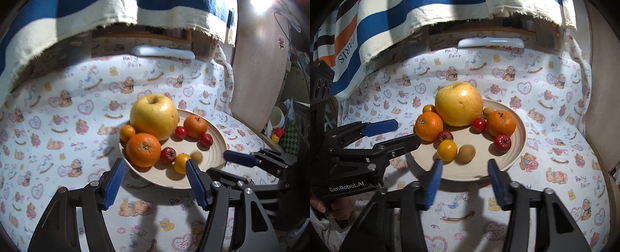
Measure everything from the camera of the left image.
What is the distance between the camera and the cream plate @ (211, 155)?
201 mm.

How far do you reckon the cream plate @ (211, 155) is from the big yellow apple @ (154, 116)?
129 mm.

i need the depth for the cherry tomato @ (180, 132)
219 mm.

